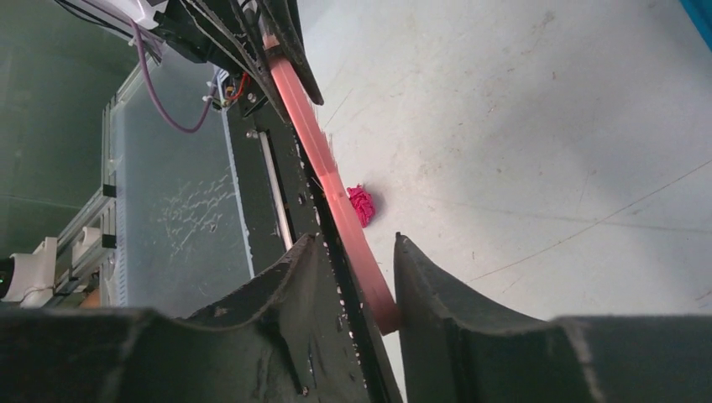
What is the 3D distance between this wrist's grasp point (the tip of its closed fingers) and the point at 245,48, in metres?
0.122

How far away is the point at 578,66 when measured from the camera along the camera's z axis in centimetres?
29.0

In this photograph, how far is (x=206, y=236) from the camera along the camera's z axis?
1.772 feet

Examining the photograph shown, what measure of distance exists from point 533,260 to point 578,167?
0.260 feet

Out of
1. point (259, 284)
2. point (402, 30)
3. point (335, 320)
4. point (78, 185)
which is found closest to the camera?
point (259, 284)

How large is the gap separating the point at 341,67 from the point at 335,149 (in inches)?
4.28

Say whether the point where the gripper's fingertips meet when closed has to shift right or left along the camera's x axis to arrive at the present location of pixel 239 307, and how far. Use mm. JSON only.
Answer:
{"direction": "left", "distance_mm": 24}

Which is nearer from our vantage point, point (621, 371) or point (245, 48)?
point (621, 371)

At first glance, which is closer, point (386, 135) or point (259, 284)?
point (259, 284)

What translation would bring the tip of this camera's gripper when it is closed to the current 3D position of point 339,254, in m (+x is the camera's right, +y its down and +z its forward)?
(-0.020, 0.041, 0.248)

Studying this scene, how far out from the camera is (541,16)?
0.316 m

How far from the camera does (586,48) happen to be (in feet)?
0.948

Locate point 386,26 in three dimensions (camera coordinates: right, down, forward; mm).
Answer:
(32, -205, 421)

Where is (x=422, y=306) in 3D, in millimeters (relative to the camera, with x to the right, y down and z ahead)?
(15, 25, 87)

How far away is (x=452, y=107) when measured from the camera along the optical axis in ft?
1.145

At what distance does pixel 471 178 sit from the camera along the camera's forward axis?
0.324 metres

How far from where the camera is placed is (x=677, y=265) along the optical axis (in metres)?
0.230

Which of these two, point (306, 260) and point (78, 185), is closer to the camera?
point (306, 260)

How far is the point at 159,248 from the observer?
0.618 meters

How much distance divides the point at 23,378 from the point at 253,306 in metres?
0.050

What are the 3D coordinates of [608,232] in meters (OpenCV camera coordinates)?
(0.178, 0.022, 0.256)

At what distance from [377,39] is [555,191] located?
267 millimetres

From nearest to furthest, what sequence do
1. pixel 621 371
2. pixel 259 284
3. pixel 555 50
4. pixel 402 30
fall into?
pixel 621 371 → pixel 259 284 → pixel 555 50 → pixel 402 30

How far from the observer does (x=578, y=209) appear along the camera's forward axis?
269mm

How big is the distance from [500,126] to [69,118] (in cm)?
176.3

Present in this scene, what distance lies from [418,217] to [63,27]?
1724 millimetres

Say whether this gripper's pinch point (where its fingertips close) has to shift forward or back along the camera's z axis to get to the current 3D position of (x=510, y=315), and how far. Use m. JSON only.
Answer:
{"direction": "back", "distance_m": 0.070}
